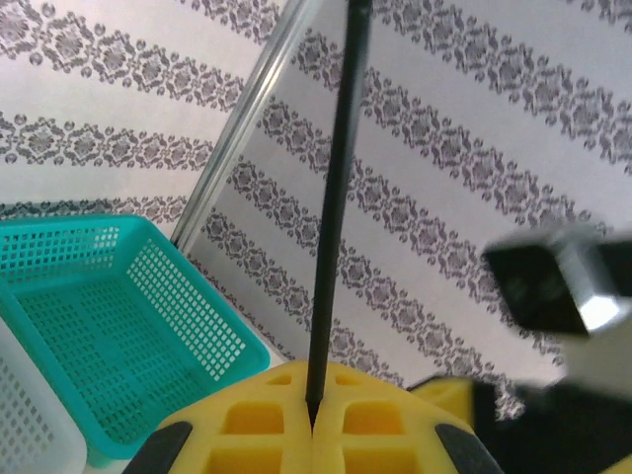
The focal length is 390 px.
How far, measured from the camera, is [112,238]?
641 mm

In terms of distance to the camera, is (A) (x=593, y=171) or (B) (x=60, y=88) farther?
(A) (x=593, y=171)

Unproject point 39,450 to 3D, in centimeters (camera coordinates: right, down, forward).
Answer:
(-24.5, 19.1, 34.9)

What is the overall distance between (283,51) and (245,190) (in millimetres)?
272

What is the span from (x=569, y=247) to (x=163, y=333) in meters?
0.602

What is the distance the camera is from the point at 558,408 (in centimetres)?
15.5

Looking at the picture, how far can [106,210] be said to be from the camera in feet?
2.211

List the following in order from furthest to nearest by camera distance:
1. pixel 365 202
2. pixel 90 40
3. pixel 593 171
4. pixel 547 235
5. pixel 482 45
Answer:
pixel 365 202, pixel 482 45, pixel 593 171, pixel 90 40, pixel 547 235

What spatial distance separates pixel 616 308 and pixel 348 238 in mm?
584

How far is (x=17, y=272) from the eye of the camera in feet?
1.740

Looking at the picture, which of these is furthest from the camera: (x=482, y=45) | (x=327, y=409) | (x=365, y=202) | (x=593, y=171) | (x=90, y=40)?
(x=365, y=202)

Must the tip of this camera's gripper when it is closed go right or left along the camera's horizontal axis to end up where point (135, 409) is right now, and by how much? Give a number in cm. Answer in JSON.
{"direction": "left", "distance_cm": 22.6}

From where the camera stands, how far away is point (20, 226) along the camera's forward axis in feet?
1.652

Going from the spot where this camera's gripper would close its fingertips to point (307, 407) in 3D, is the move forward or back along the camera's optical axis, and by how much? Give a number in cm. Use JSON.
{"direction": "back", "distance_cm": 2.4}

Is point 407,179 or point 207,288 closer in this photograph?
point 207,288

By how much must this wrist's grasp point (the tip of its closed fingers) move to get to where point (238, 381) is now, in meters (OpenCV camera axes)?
(-0.098, 0.159, 0.435)

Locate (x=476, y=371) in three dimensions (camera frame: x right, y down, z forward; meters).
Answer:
(0.277, 0.218, 0.641)

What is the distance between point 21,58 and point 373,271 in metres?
0.575

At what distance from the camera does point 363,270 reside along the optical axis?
708 mm

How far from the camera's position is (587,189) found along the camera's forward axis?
0.537 meters

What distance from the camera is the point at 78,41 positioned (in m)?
0.461

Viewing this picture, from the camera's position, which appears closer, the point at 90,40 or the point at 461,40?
the point at 90,40

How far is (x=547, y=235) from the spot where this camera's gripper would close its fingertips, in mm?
107

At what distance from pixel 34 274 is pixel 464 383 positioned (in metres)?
0.603

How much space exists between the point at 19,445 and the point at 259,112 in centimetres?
61.4

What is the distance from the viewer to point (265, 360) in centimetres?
55.2

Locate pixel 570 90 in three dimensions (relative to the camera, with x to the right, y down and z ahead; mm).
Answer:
(359, -206, 529)
